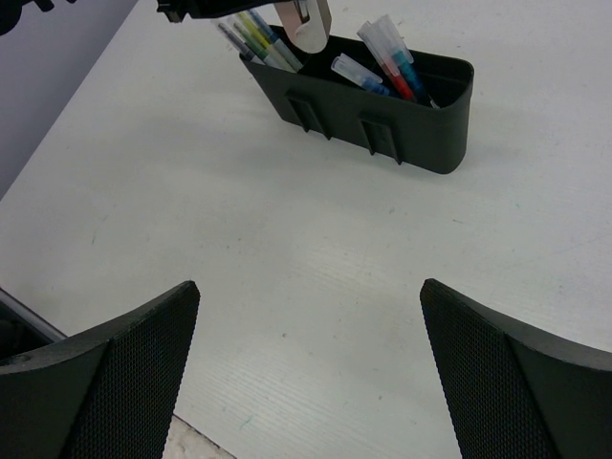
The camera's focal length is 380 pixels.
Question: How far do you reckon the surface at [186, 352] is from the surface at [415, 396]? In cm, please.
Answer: 22.9 cm

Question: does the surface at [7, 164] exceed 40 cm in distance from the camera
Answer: yes

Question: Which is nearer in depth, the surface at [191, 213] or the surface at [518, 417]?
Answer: the surface at [518, 417]

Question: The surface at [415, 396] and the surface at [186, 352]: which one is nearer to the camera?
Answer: the surface at [186, 352]

